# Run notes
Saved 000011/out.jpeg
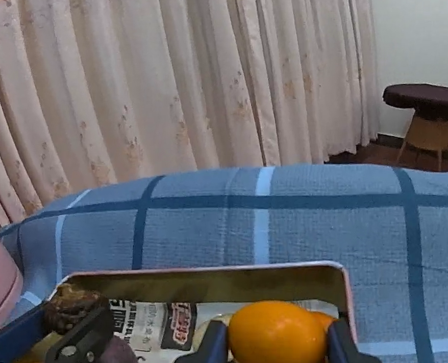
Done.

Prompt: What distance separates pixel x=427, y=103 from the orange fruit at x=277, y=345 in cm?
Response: 183.9

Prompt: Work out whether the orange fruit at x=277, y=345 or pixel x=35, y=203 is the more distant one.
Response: pixel x=35, y=203

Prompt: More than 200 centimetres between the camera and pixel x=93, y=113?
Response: no

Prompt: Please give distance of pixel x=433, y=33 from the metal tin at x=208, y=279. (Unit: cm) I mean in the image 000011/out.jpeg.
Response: 238.2

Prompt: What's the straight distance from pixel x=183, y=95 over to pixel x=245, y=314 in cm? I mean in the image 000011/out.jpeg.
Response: 114.3

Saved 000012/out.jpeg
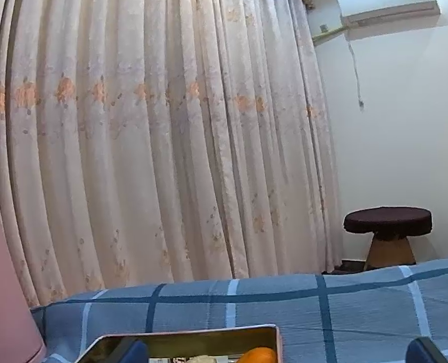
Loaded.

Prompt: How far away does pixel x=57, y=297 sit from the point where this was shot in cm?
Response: 91.8

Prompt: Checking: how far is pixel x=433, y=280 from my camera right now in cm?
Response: 27.7

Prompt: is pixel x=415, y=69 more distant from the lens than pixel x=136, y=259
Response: yes

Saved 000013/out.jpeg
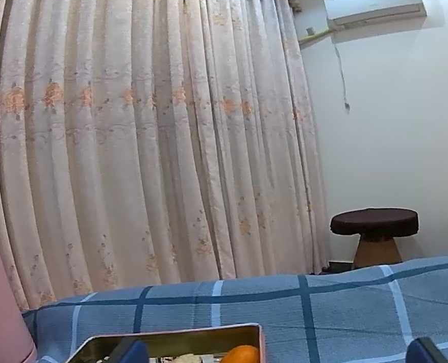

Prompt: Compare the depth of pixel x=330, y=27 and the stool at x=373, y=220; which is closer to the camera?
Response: stool at x=373, y=220

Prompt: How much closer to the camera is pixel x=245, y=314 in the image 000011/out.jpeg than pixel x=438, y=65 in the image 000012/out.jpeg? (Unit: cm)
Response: 176.4

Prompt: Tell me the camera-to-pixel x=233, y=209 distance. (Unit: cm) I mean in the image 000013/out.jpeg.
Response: 168.4

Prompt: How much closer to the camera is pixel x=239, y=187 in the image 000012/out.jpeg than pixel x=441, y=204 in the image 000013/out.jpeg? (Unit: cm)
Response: 33.2

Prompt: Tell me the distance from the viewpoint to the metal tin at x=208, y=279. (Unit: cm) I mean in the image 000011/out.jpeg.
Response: 18.3

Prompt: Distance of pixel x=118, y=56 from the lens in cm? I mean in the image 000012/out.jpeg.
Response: 123.3

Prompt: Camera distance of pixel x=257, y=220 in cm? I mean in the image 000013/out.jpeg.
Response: 184.2

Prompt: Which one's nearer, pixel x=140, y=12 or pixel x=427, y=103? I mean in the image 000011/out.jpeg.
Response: pixel x=140, y=12

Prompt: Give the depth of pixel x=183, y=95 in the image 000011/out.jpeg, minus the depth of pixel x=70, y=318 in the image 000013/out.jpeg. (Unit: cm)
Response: 79.7

